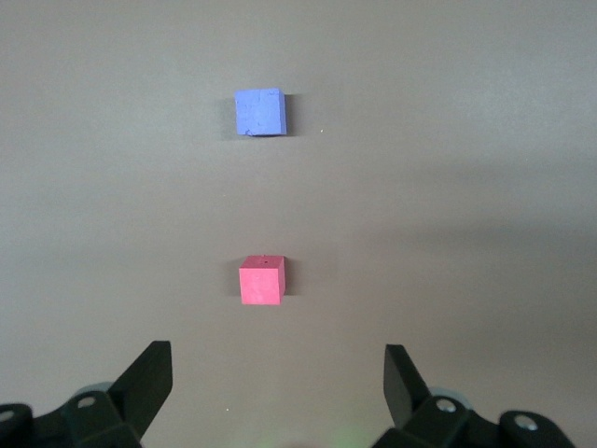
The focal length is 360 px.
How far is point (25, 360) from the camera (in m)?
0.687
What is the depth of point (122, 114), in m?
0.561
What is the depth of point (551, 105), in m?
0.505
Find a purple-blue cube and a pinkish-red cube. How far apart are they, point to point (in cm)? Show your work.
Purple-blue cube: at (259, 107), depth: about 48.4 cm
Pinkish-red cube: at (262, 271), depth: about 53.9 cm
Offset in the image plane: about 22.5 cm
Depth offset = 53.9 - 48.4 = 5.5 cm
Total distance = sqrt(offset in the image plane^2 + depth offset^2) = sqrt(22.5^2 + 5.5^2) = 23.2 cm
